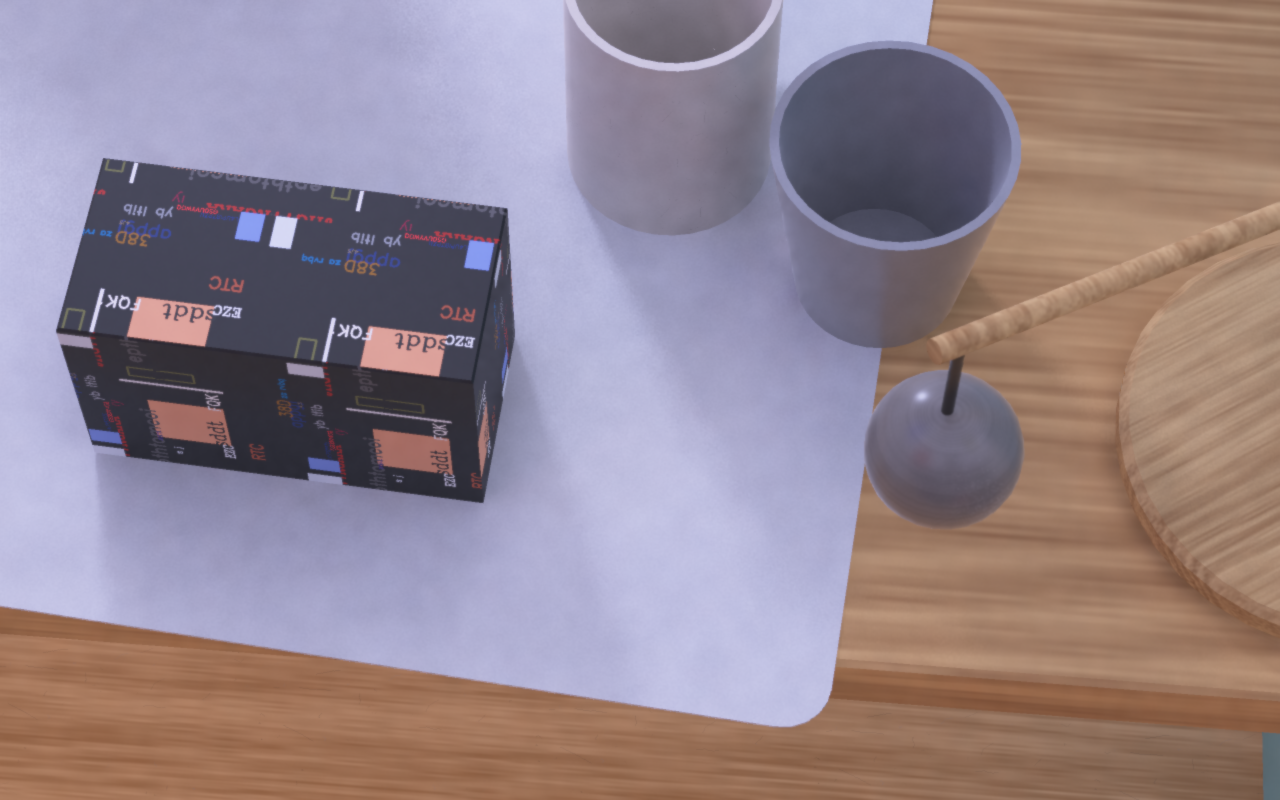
### Can you tell me which is farther away, the cup @ (889,180) or the ball @ (943,451)? Return JSON.
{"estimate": "cup"}

### Which lies at the greater depth: the point at (851,595) or the point at (958,460)? Return JSON.
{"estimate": "point at (851,595)"}

### Say which is nearer to the lens: the box @ (291,329) or the point at (343,777). Return JSON.
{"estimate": "box @ (291,329)"}

### How much distance lies between the cup @ (889,180) and the ball @ (943,451), point to point (cm)? Return JSON.
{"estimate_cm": 24}

### Range to the point at (964,6) (cm)? Return JSON.
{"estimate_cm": 108}

### How far does the point at (1149,512) lie from the point of view of this shot (cm)? Return JSON.
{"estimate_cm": 97}

### Estimate depth: the point at (669,227). Measure in cm. Return JSON.
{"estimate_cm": 103}

